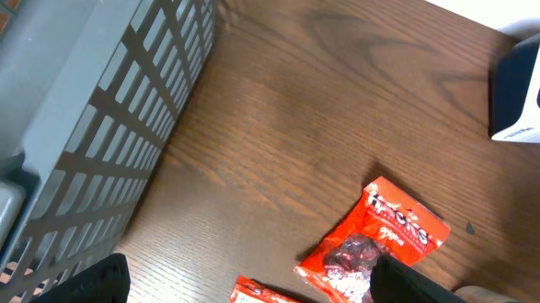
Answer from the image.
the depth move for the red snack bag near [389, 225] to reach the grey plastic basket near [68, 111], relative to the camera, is closer
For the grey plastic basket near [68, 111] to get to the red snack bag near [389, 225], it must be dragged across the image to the right.
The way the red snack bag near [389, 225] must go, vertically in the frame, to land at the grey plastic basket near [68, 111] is up.
